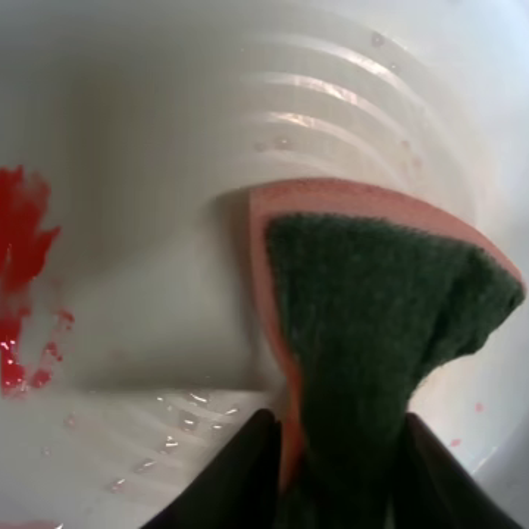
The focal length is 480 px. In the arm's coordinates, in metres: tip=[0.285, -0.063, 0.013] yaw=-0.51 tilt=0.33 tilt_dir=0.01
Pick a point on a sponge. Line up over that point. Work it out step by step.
Sponge: pixel (387, 287)
Spot straight below the gripper: (330, 434)
Offset right in the image: about 0.008 m
Offset up in the image: about 0.033 m
Image right, in the arm's axes = (cos(yaw), sin(yaw)) = (cos(-0.51), sin(-0.51)) = (0.873, -0.488)
Image up, in the arm's axes = (-sin(yaw), cos(yaw)) = (0.488, 0.873)
Move = offset right * image right + offset up * image up = 0.008 * (0.873, -0.488) + 0.033 * (0.488, 0.873) = (0.023, 0.025) m
Target = tip + move = (0.285, -0.063) + (0.023, 0.025) = (0.308, -0.038) m
Length of the move = sqrt(0.023^2 + 0.025^2) = 0.034 m
Already lined up (within 0.02 m)? 0.034 >= 0.02, so no
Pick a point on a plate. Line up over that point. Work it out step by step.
Plate: pixel (507, 108)
Spot straight below the gripper: (330, 434)
Offset right in the image: about 0.044 m
Offset up in the image: about 0.063 m
Image right, in the arm's axes = (cos(yaw), sin(yaw)) = (cos(-0.51), sin(-0.51)) = (0.873, -0.488)
Image up, in the arm's axes = (-sin(yaw), cos(yaw)) = (0.488, 0.873)
Move = offset right * image right + offset up * image up = 0.044 * (0.873, -0.488) + 0.063 * (0.488, 0.873) = (0.069, 0.034) m
Target = tip + move = (0.285, -0.063) + (0.069, 0.034) = (0.354, -0.029) m
Length of the move = sqrt(0.069^2 + 0.034^2) = 0.077 m
Already lined up (within 0.02 m)? 0.077 >= 0.02, so no
